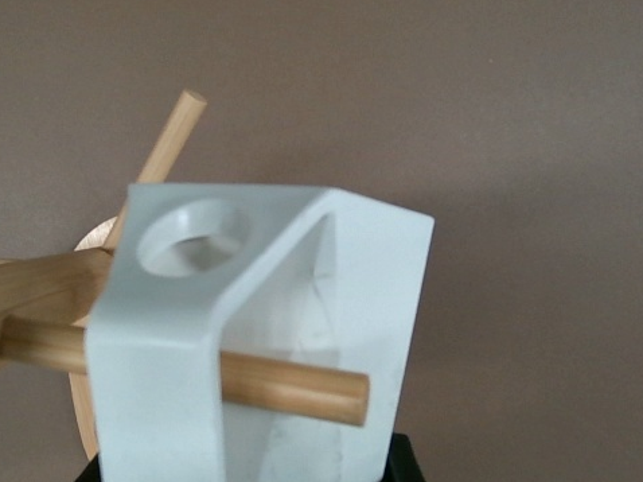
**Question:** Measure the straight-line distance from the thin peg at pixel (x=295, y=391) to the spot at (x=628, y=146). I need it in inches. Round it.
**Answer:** 16

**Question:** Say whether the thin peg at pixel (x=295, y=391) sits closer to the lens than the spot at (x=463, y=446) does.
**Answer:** yes

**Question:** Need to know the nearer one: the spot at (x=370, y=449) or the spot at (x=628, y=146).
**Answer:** spot at (x=370, y=449)

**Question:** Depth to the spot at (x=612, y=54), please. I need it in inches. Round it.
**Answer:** 16

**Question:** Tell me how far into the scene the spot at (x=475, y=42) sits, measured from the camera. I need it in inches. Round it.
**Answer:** 15

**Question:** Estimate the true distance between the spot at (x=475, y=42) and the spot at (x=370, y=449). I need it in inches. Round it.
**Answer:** 13

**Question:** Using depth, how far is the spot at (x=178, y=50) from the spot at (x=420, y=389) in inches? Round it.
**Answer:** 12

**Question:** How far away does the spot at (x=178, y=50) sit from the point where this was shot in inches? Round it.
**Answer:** 14

